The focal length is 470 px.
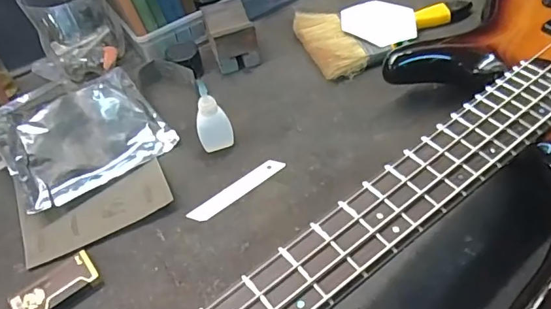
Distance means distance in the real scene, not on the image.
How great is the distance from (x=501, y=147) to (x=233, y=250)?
0.237m

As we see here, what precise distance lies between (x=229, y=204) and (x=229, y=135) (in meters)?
0.077

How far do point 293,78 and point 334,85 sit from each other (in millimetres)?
49

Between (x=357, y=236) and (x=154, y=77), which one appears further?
(x=154, y=77)

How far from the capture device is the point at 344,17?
1.960ft

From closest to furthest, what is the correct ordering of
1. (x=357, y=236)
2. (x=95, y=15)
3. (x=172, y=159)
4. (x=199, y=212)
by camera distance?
(x=357, y=236) → (x=199, y=212) → (x=172, y=159) → (x=95, y=15)

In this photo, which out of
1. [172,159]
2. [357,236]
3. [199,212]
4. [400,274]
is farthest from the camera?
[172,159]

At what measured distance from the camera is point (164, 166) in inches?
19.28

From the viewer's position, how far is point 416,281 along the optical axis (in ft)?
1.264

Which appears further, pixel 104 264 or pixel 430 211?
pixel 104 264

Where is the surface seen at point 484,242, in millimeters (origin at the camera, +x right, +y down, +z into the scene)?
(178, 75, 400)

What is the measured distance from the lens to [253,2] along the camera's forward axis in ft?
2.137

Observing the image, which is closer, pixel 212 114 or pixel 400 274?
pixel 400 274

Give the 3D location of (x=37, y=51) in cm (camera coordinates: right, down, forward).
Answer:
(-30.6, -13.2, 61.4)

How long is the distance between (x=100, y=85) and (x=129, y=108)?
0.059 meters

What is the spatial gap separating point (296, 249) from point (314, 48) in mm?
324

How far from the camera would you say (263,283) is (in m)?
0.296

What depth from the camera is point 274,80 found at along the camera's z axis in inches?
22.11

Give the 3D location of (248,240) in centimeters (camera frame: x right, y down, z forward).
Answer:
(-2.4, 7.7, 42.6)

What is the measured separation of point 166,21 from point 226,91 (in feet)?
0.406

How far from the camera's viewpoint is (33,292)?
1.317 feet

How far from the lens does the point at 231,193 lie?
1.518 feet

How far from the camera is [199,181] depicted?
0.473 m
